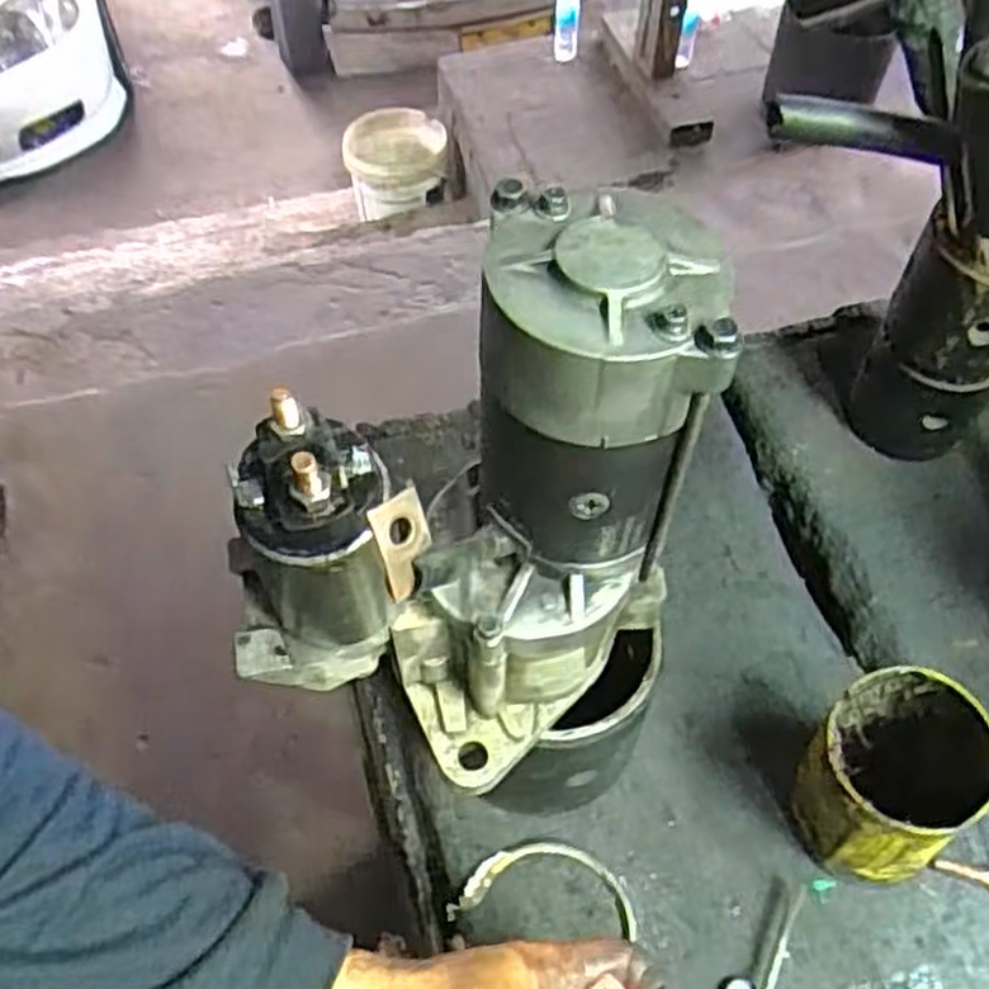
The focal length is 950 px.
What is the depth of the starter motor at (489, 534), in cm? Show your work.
Endpoints: (618, 187), (464, 793)
Real span ≈ 24.7 cm
Span in pixels = √((618 − 464)² + (793 − 187)²) = 625 px
Distance from the camera = focal length × real span ÷ span in pixels = 950 × 24.7 ÷ 625 = 37.5 cm
